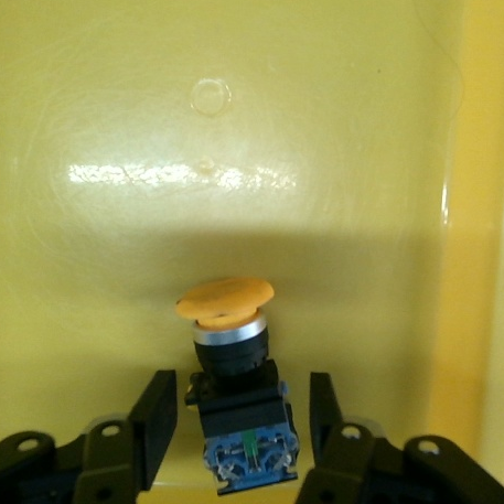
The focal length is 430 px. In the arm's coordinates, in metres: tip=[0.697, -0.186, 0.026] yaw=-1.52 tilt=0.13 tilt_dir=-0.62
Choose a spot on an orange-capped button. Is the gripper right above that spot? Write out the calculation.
Orange-capped button: pixel (231, 338)
Going straight down, the gripper lands at: (244, 395)
Offset right in the picture ≈ -0.005 m
Offset up in the picture ≈ 0.022 m
Picture right, in the arm's axes = (cos(yaw), sin(yaw)) = (cos(-1.52), sin(-1.52)) = (0.051, -0.999)
Picture up, in the arm's axes = (-sin(yaw), cos(yaw)) = (0.999, 0.051)
Move = offset right × picture right + offset up × picture up = -0.005 × (0.051, -0.999) + 0.022 × (0.999, 0.051) = (0.022, 0.006) m
Target = tip + move = (0.697, -0.186) + (0.022, 0.006) = (0.719, -0.180) m
Length of the move = √(0.022² + 0.006²) = 0.023 m
Lined up (within 0.02 m)? 0.023 ≥ 0.02, so no
